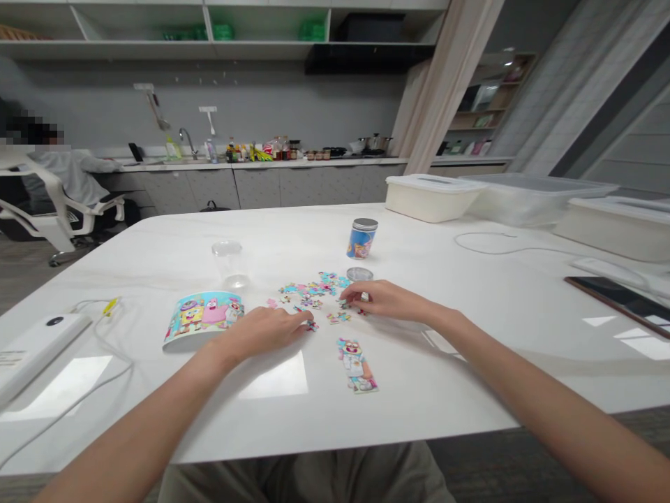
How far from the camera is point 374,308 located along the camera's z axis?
343mm

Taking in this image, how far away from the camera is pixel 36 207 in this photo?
1.11 meters

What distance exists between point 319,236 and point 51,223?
1.97 m

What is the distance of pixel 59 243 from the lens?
1.21 metres

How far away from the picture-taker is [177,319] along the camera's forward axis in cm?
29.0

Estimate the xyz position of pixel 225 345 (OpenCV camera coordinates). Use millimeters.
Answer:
(-128, 147, 233)

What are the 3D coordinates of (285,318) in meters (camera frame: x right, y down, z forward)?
(-0.068, 0.121, 0.285)

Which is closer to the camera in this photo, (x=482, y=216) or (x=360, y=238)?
(x=360, y=238)

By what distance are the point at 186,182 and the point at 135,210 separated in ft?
2.06

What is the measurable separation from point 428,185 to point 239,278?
0.69 m

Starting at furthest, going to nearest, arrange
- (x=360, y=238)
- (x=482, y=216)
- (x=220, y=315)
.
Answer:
(x=482, y=216)
(x=360, y=238)
(x=220, y=315)

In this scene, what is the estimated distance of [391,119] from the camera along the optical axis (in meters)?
2.30

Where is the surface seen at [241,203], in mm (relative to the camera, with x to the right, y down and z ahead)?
(-902, -612, 1954)

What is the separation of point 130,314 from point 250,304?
214mm

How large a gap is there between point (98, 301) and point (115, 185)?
2089mm

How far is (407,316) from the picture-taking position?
0.33m

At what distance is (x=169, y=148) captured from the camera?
6.055 feet

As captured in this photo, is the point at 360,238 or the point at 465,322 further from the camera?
the point at 360,238

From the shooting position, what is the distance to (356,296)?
403 mm

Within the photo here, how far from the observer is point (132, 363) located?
24.0 cm

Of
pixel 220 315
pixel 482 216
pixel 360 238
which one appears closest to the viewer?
pixel 220 315

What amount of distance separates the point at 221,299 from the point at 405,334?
301 mm
